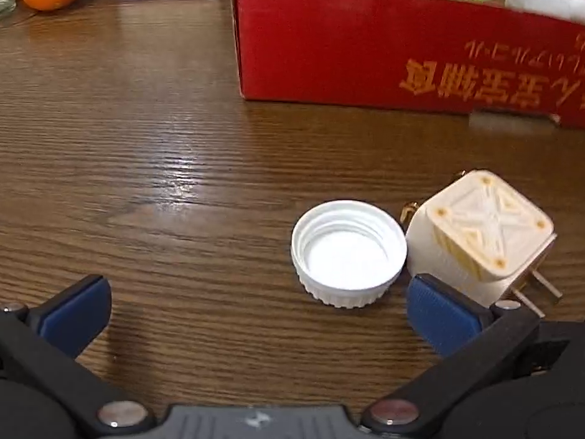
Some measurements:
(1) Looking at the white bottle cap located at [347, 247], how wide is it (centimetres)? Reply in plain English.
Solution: The true width of the white bottle cap located at [347, 247] is 4.1 cm.
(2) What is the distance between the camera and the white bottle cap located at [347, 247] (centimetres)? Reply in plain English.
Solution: The white bottle cap located at [347, 247] is at a depth of 16.6 cm.
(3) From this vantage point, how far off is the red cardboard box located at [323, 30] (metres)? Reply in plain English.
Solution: The red cardboard box located at [323, 30] has a depth from the camera of 0.218 m.
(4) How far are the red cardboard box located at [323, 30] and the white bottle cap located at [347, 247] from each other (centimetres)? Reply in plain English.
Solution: The white bottle cap located at [347, 247] lies at a distance from the red cardboard box located at [323, 30] of about 10.8 cm.
